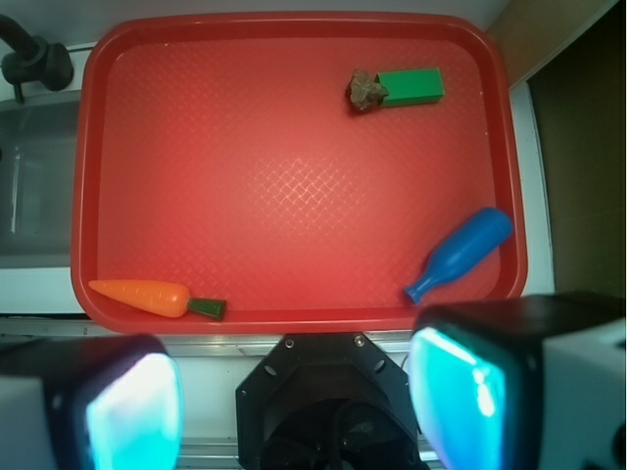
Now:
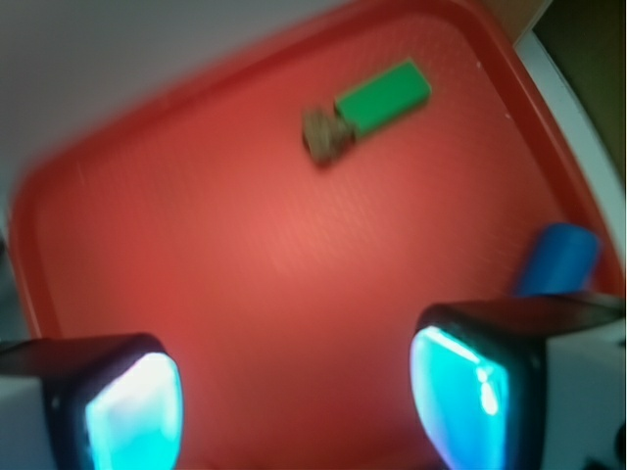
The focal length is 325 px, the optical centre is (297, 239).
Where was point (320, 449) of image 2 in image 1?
[276, 305]
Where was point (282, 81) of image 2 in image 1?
[346, 46]
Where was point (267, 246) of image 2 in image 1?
[293, 152]
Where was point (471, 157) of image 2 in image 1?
[452, 149]
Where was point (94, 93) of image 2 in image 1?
out of view
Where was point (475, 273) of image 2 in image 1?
[426, 224]
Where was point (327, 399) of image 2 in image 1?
[294, 271]
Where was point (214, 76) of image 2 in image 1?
[300, 21]
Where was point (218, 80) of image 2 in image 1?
[302, 25]
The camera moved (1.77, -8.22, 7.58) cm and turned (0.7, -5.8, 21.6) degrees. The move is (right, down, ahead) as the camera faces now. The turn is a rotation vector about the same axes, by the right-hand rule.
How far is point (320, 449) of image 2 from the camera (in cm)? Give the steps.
Match in image 1: (276, 305)
Lens distortion: too large to triangulate
Depth by eye ≈ 21.1 cm
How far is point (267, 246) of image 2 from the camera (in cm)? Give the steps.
Match in image 1: (293, 152)
Lens distortion: small
Without the rotation = (293, 152) rotated by (-0.7, 5.8, -21.6) degrees = (294, 158)
Disparity in y = 158 − 246 = -88 px
Pixels from centre = 158 − 239 = -81 px
Depth = (focal length × move down − pixels from centre × move ahead) / disparity = (325 × (-8.22) − (-81) × 7.58) / (-88) = (-2671.5 − (-613.98)) / (-88) = -2057.52 / (-88) = 23.4 cm
